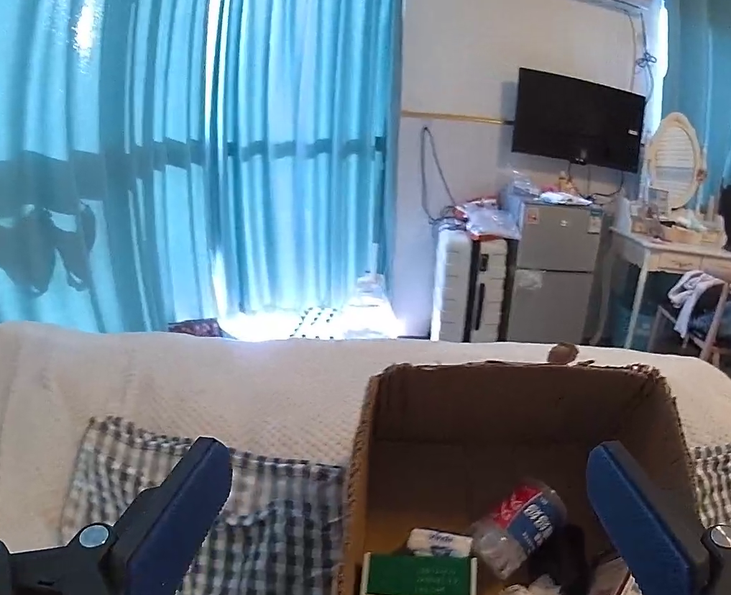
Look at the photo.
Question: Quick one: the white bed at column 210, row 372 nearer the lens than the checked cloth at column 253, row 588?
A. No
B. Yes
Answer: A.

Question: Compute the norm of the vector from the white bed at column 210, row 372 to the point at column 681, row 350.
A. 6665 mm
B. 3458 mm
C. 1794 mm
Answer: C.

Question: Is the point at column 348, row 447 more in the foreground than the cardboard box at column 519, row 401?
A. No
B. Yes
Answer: A.

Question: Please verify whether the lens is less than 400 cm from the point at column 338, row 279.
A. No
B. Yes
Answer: B.

